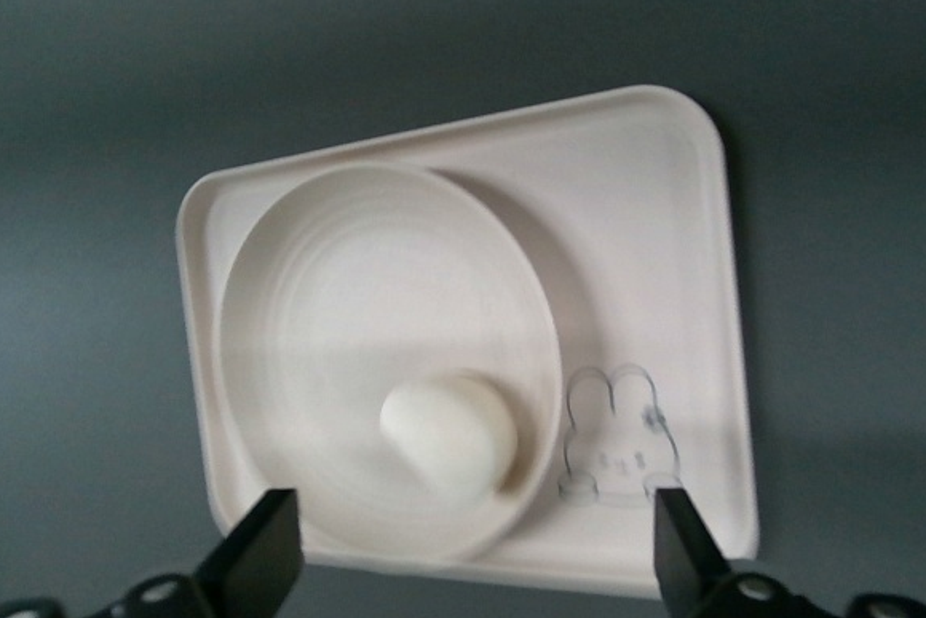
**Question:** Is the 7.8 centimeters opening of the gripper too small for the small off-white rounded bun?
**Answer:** No

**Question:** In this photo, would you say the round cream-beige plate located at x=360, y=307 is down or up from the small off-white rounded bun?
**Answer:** Up

